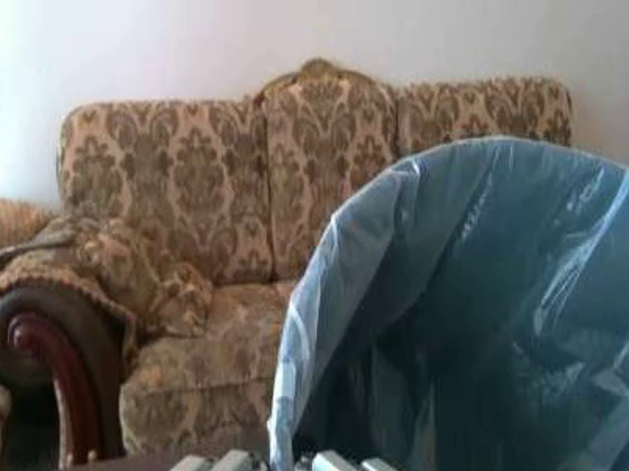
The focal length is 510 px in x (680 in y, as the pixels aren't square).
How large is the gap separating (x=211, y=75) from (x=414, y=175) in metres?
2.07

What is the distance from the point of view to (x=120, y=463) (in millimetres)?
888

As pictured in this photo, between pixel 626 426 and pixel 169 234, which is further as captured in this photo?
pixel 169 234

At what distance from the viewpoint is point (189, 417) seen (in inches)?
51.35

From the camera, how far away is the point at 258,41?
7.302 ft

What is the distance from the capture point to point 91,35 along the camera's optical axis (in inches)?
79.35

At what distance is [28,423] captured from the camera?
1416mm

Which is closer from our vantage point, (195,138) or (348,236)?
(348,236)

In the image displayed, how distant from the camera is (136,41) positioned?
207.3 centimetres

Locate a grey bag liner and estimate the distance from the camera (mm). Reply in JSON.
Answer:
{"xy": [523, 365], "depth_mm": 258}

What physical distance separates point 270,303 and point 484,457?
148.3 cm

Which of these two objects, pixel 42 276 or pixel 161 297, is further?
pixel 161 297

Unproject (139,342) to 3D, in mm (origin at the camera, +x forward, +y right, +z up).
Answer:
(1427, -514, -234)

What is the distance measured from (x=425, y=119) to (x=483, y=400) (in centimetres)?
197.7

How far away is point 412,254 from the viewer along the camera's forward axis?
9.48 inches

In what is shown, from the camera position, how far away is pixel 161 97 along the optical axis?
2132 mm

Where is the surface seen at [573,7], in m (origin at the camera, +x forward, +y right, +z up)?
(2.648, 1.219, 0.813)

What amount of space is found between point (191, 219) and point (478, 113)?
4.014 ft
